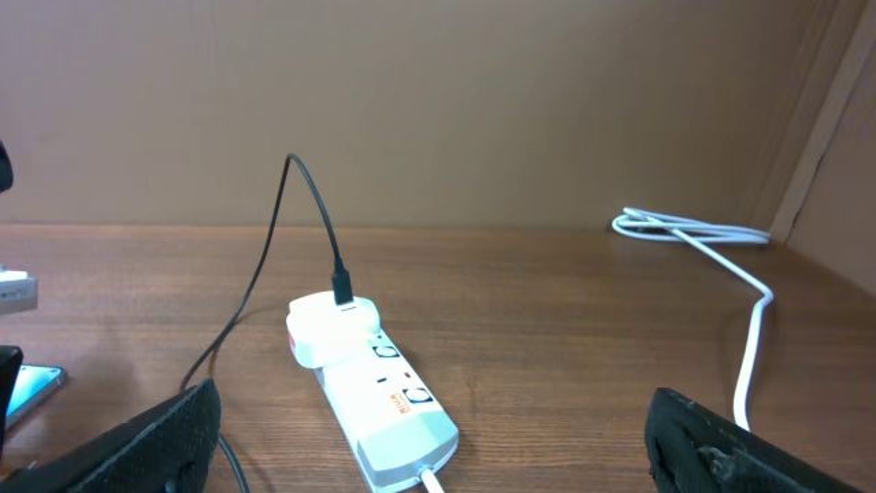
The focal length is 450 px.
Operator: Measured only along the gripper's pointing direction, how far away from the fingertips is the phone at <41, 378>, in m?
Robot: The phone at <41, 378>: 0.189m.
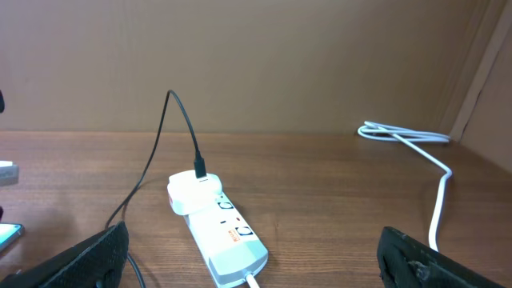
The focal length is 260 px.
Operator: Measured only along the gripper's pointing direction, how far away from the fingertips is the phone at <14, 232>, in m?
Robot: The phone at <14, 232>: 0.171m.
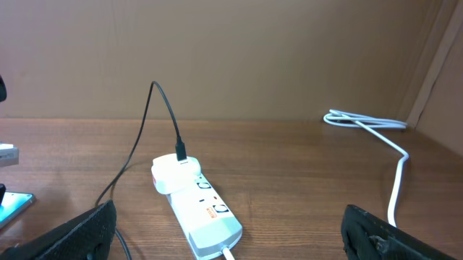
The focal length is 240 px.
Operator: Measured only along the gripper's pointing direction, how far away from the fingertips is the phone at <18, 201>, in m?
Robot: The phone at <18, 201>: 0.186m.
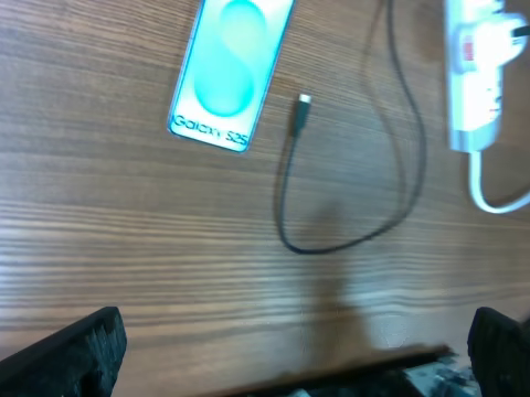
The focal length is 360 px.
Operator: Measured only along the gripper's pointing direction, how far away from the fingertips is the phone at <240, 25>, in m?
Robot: The phone at <240, 25>: 0.250m.
